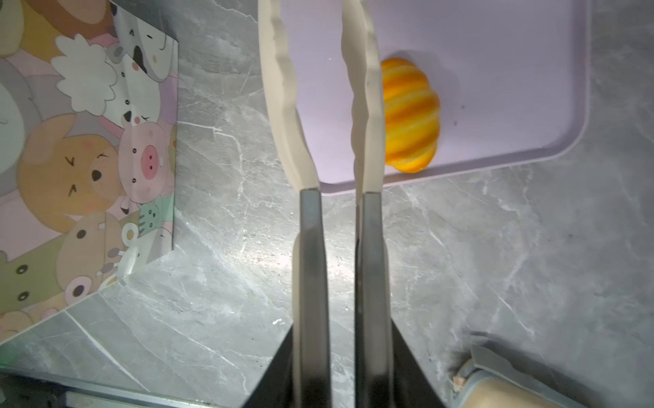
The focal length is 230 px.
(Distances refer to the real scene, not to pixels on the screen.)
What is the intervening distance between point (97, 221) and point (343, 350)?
0.842 feet

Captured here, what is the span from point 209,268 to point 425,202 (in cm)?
24.8

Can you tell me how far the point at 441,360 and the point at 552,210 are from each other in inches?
7.59

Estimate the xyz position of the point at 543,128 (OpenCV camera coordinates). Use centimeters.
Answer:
(18.9, -6.0, 21.5)

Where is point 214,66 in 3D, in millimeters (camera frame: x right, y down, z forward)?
(-128, -121, 227)

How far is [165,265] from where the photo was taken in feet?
0.867

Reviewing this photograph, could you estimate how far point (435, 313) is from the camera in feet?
0.833

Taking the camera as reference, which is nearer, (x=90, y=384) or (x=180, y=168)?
(x=180, y=168)

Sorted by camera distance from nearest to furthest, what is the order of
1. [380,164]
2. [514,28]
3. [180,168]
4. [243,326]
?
[380,164] → [514,28] → [180,168] → [243,326]

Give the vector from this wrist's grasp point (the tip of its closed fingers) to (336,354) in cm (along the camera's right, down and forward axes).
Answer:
(-0.7, 12.3, 17.4)

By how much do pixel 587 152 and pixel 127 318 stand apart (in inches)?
20.90

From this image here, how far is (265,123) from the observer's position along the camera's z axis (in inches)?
9.14

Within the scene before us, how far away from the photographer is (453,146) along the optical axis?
0.730 ft

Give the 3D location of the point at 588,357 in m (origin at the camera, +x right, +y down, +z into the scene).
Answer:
(0.270, 0.167, 0.251)

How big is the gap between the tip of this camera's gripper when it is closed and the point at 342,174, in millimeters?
156

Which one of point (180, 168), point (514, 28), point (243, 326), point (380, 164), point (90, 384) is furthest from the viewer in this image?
point (90, 384)

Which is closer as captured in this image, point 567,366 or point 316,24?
point 316,24

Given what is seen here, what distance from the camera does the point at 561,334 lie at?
0.816 ft

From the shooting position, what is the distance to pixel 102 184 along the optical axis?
168mm

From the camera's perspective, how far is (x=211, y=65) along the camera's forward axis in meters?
0.227

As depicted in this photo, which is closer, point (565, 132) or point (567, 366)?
point (565, 132)

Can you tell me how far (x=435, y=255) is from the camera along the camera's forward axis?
0.243 m

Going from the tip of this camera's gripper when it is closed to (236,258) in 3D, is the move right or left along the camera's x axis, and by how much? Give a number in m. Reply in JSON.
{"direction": "left", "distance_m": 0.119}

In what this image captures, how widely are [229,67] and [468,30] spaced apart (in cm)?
22.6

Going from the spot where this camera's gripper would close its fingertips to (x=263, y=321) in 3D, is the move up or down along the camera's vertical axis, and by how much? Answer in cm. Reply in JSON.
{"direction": "down", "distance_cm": 8.7}

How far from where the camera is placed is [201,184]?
0.807 ft

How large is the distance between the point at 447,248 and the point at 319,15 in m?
0.248
